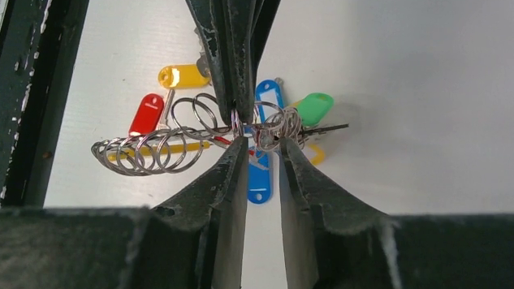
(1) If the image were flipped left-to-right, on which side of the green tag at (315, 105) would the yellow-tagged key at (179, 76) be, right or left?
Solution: Right
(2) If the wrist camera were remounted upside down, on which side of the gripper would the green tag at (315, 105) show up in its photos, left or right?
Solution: Left
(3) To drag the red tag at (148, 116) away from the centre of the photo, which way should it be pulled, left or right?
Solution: Left
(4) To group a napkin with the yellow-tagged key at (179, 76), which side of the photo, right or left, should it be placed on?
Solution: Left
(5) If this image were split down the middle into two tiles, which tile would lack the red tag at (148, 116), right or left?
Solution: Right
